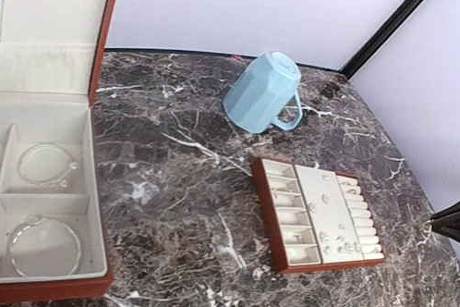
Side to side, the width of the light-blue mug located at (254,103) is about 10.4 centimeters.
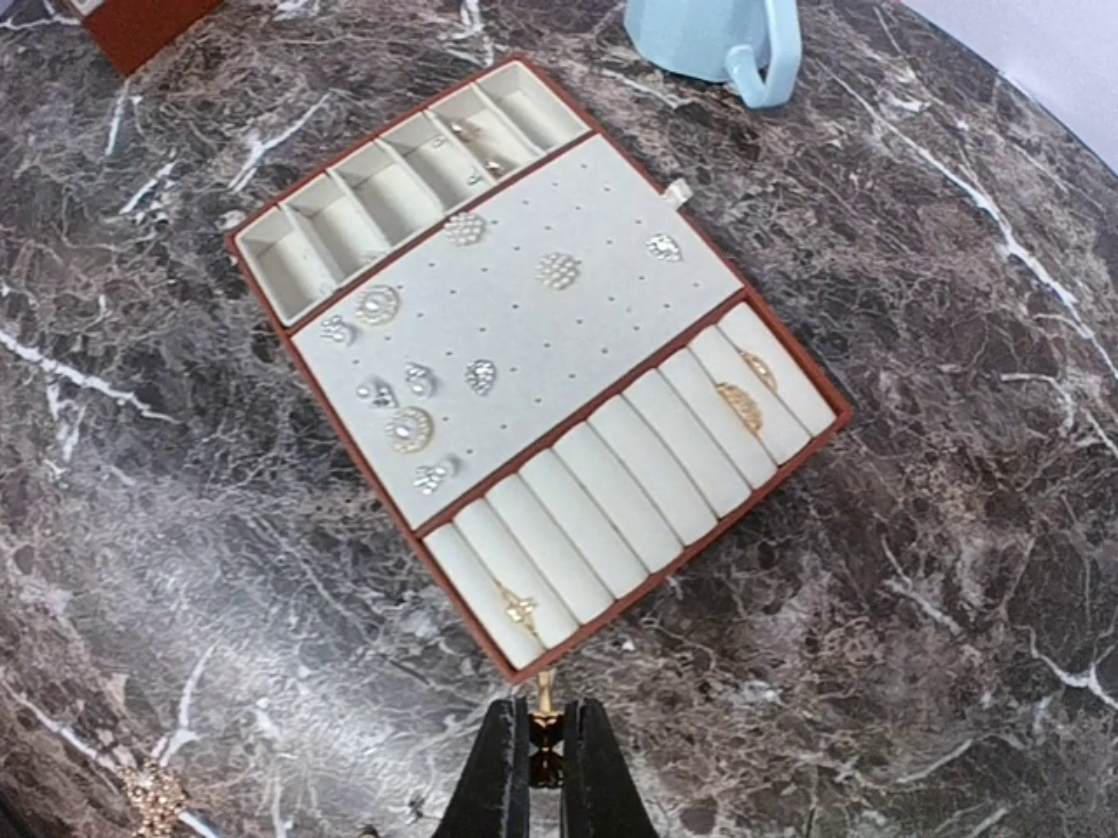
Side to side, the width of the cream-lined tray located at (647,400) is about 15.0 centimeters.
